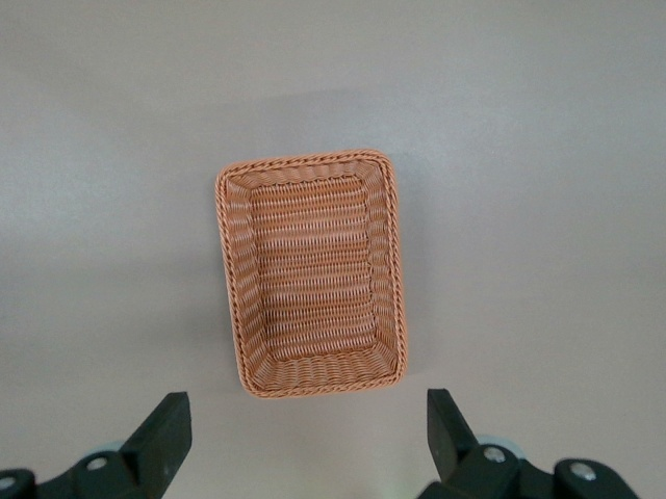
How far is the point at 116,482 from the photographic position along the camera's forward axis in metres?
0.096

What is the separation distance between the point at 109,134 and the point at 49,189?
128mm

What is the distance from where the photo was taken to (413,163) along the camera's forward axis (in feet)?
1.972

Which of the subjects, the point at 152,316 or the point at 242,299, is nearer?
the point at 242,299

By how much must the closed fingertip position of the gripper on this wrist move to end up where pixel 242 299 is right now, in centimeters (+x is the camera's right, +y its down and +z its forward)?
(-12.3, 1.1, 42.0)

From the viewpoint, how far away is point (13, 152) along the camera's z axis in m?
0.600

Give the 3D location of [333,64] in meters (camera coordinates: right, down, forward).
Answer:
(-0.003, -0.270, 0.581)

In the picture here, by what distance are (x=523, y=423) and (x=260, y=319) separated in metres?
0.464

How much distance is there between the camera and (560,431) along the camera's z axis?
0.661 m

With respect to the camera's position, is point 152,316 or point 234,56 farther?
point 152,316

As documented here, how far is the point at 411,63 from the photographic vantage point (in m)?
0.581

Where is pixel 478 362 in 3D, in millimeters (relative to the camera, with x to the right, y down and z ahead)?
(229, 179, 644)

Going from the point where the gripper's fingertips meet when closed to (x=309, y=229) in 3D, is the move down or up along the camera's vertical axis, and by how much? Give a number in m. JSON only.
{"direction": "up", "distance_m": 0.093}

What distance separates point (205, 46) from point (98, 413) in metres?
0.605

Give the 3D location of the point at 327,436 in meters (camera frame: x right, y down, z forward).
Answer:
(-0.013, 0.306, 0.664)

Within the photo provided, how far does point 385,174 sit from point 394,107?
0.389ft

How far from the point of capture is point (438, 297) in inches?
24.79

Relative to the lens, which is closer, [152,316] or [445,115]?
[445,115]

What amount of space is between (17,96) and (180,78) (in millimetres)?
244

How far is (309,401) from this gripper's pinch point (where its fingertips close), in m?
0.527

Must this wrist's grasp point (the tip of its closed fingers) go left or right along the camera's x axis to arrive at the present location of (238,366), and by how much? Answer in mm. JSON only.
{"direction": "left", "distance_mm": 130}

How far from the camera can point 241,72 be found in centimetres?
58.3

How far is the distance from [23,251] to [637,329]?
3.202ft

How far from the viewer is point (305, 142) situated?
0.597 m

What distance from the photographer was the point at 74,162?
0.602 metres
